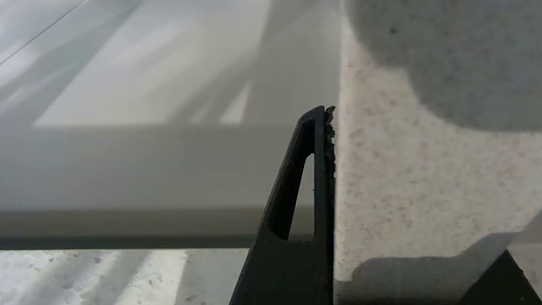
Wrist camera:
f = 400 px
Query: Looking at this photo, is the spot at x=182, y=192 farther from the camera than the spot at x=14, y=41? (yes/no)
Result: no
Query: Looking at this photo, is the spot at x=82, y=105 farther from the camera than the spot at x=132, y=0? (yes/no)
Result: no
Query: Looking at this photo, is the spot at x=122, y=97 farther from the camera than the spot at x=87, y=43? (yes/no)
Result: no
